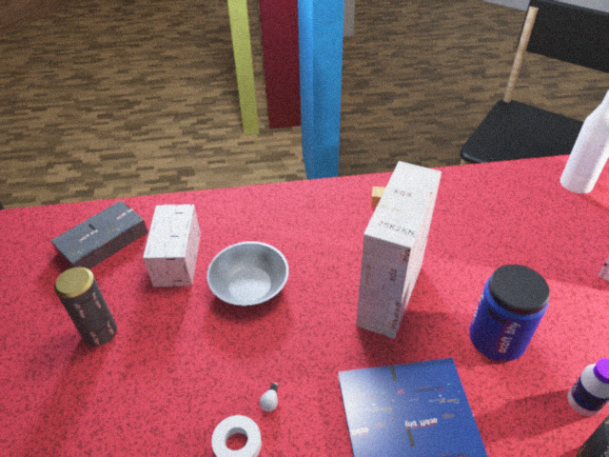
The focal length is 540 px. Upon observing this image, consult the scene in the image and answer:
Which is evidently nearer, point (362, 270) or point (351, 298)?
point (362, 270)

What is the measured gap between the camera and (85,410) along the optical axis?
763 mm

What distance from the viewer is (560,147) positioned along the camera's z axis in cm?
187.2

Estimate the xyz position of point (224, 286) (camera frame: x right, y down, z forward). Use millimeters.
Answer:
(-133, 95, 900)

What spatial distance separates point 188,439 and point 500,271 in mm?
482

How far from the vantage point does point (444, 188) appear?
1.069 m

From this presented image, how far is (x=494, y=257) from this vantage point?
3.094 ft

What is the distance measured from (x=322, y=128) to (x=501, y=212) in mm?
1067

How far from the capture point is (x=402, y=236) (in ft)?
2.278

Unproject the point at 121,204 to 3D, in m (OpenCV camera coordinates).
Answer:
(-0.338, -0.045, 1.003)

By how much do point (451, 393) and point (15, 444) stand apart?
1.959 feet

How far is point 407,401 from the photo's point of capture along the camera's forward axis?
29.48 inches

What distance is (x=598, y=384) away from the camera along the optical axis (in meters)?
0.699

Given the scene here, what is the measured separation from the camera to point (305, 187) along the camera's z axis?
1078 mm

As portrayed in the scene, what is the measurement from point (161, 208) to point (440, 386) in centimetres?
53.3

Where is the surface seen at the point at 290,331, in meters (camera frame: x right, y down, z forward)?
(-0.022, 0.161, 0.846)

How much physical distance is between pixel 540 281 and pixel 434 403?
220 millimetres

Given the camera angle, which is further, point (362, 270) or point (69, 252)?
point (69, 252)

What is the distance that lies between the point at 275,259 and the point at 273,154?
5.698 feet

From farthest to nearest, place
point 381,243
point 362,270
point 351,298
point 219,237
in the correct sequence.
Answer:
point 219,237 → point 351,298 → point 362,270 → point 381,243

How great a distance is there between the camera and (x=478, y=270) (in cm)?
92.3

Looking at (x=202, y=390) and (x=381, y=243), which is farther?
(x=202, y=390)

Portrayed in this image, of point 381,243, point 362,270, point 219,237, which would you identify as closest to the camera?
point 381,243
